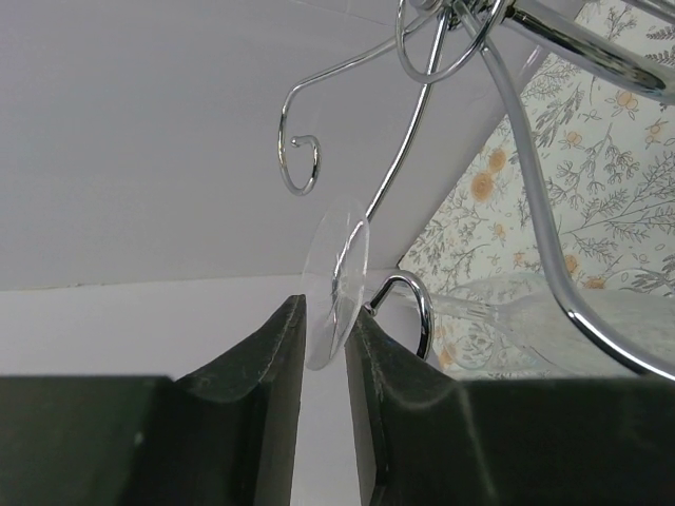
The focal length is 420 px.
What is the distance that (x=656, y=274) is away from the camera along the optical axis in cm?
35.8

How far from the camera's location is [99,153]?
434 millimetres

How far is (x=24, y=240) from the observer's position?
49.6cm

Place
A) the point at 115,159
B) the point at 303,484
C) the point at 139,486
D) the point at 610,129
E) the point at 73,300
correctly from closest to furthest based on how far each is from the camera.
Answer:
the point at 139,486 → the point at 610,129 → the point at 115,159 → the point at 303,484 → the point at 73,300

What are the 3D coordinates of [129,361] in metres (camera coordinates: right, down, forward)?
(-0.264, 0.138, 0.543)

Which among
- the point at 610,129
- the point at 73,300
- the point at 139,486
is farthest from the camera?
the point at 73,300

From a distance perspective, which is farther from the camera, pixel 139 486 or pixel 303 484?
pixel 303 484

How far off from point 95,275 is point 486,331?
0.544m

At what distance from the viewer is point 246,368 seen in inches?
3.21

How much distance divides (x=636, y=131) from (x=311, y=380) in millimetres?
482

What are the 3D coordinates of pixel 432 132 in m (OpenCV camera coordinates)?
(0.132, -0.159, 0.526)

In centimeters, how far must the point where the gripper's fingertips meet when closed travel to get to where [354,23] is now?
34.2

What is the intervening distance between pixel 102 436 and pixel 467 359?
2.008 ft

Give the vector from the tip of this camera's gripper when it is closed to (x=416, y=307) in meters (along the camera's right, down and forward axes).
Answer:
(0.156, 0.071, 0.586)

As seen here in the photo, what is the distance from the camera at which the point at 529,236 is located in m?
0.481

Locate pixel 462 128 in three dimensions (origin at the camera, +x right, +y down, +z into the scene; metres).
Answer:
(0.172, -0.166, 0.531)

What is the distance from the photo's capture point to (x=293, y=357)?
9.5 cm

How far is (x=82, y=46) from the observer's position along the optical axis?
0.352 meters

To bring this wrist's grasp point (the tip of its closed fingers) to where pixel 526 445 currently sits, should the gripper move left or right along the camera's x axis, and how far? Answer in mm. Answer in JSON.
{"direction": "right", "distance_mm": 16}

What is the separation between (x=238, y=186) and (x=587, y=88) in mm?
396

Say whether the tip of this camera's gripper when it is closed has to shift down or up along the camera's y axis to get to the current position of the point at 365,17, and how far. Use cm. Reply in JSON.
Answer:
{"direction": "up", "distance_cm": 24.5}

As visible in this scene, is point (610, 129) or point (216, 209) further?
point (216, 209)

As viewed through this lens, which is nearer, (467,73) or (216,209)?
(467,73)

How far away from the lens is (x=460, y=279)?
0.597 m

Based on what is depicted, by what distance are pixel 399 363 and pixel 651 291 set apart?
386 millimetres

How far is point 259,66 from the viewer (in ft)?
1.327

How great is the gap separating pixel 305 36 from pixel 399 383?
1.297 ft
